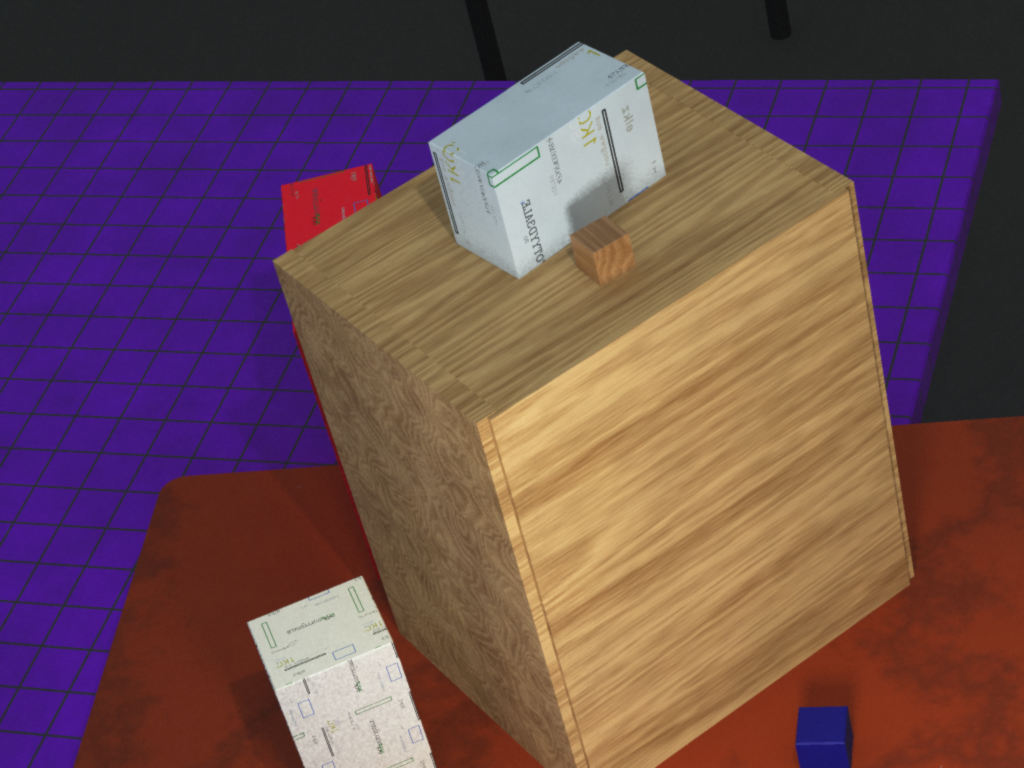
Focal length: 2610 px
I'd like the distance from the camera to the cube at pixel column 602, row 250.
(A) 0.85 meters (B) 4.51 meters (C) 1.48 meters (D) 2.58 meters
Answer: (C)
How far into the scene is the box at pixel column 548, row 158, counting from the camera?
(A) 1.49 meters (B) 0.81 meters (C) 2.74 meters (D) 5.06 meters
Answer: (A)
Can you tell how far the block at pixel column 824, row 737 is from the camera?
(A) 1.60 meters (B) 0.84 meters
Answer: (A)
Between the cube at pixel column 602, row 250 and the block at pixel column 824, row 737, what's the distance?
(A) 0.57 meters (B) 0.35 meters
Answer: (B)
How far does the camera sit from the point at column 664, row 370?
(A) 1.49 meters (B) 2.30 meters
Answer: (A)
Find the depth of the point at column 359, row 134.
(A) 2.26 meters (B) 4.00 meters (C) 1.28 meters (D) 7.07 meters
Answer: (A)
